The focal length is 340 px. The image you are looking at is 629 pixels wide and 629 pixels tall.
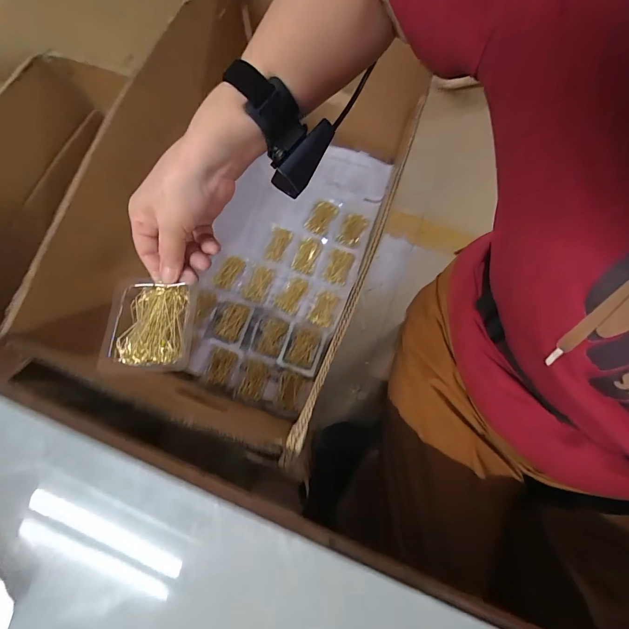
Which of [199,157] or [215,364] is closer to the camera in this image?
[199,157]

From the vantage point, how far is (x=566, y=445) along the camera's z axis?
0.318 meters

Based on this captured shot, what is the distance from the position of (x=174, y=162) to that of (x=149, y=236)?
71 mm

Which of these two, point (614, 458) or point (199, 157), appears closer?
point (199, 157)

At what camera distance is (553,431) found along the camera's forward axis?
0.320 m

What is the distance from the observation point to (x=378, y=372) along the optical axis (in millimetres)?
1021

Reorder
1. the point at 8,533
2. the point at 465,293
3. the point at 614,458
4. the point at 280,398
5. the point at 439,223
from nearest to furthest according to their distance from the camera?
the point at 8,533 < the point at 614,458 < the point at 465,293 < the point at 280,398 < the point at 439,223

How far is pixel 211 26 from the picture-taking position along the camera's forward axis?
0.489 metres

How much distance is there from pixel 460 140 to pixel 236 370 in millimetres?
927

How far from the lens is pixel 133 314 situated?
314mm

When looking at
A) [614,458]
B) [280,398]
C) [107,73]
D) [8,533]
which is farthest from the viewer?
[107,73]

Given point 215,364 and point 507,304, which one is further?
point 215,364

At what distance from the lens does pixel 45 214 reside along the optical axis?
2.721 ft

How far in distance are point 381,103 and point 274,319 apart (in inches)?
17.49

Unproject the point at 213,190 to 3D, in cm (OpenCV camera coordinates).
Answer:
(-8.2, -10.1, 28.0)

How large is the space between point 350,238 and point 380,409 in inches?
21.00

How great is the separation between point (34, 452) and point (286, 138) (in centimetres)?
32.1

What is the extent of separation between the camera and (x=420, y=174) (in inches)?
42.52

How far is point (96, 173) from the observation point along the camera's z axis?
0.466 meters

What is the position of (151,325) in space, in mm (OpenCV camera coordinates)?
(-140, 9, 296)

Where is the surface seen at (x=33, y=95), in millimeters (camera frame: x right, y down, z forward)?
(-624, -487, 764)

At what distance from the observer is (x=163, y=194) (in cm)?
26.8

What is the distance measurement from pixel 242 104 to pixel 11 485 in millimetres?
337
